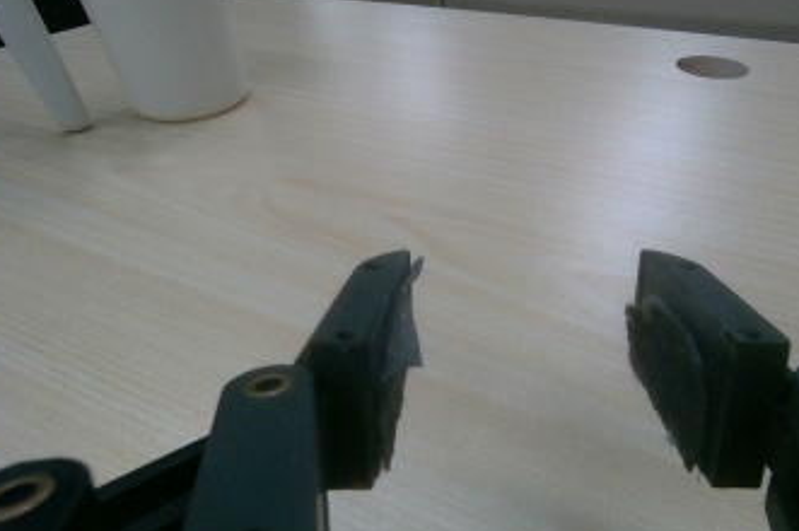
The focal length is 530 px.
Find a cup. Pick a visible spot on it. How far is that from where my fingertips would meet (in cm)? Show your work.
Where the fingertips would meet: at (518, 286), depth ≈ 11.2 cm
Cup: at (153, 6), depth ≈ 27.1 cm
Ahead = object depth - fingertip depth = 27.1 - 11.2 = 15.9 cm
Right of the fingertips ≈ -17.8 cm
Down from the fingertips ≈ -13.7 cm
Distance = sqrt(ahead^2 + right^2 + down^2) = sqrt(15.9^2 + (-17.8)^2 + (-13.7)^2) = 27.5 cm
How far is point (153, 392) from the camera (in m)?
0.159
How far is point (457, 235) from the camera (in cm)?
22.0
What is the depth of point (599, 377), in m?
0.162
